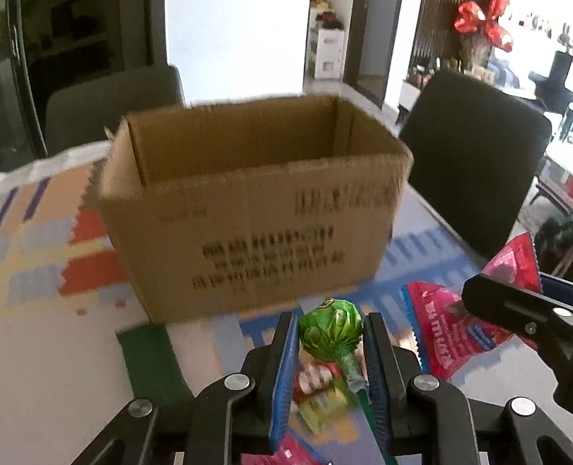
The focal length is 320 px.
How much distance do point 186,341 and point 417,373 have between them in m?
0.241

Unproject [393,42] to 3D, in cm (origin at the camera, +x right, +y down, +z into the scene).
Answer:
(84.4, -161.6, 228.4)

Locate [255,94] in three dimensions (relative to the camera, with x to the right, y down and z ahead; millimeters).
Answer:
(-155, -620, 1366)

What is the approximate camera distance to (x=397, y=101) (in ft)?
7.935

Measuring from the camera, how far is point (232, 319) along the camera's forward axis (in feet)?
0.973

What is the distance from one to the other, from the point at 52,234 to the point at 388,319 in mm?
456

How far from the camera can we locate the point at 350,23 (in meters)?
2.908

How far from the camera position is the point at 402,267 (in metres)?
0.346

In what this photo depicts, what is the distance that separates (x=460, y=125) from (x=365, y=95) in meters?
2.634

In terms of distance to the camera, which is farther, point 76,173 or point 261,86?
point 261,86

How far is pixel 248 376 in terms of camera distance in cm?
8.5

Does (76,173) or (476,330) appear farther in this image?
(76,173)

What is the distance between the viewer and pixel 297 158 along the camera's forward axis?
0.368 metres

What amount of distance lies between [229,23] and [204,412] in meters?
1.396

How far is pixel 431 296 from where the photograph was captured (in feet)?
0.502

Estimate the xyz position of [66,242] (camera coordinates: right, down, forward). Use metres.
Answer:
(-0.304, 0.012, 0.369)

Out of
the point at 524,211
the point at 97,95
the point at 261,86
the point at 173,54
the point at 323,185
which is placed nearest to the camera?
the point at 323,185

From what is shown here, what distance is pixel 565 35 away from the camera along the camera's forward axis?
1.917 m

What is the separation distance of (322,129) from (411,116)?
21.75 inches

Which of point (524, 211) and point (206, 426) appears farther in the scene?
point (524, 211)

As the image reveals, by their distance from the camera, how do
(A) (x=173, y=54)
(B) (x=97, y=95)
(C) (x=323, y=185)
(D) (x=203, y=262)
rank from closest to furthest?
(C) (x=323, y=185), (D) (x=203, y=262), (B) (x=97, y=95), (A) (x=173, y=54)

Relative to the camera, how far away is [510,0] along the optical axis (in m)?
1.745

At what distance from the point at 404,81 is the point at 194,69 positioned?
5.684 feet
